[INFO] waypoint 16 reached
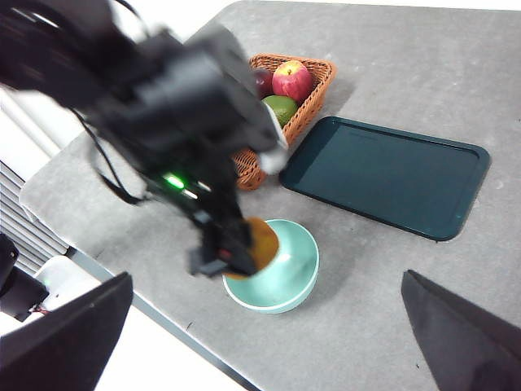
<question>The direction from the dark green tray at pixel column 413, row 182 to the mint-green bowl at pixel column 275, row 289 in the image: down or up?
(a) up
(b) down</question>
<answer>(b)</answer>
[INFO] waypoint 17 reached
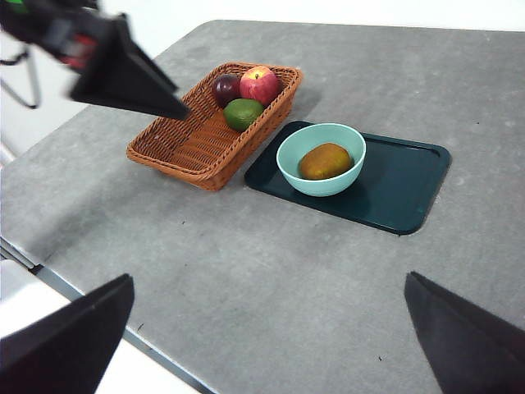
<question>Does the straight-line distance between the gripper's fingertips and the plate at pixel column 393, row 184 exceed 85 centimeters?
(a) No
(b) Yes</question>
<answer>(a)</answer>
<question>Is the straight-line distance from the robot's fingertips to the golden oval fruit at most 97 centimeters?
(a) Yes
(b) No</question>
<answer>(a)</answer>
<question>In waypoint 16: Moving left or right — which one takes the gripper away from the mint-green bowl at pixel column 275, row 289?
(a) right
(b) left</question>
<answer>(b)</answer>
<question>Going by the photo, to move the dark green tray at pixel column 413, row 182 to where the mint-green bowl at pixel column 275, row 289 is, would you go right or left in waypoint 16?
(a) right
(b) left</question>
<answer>(b)</answer>
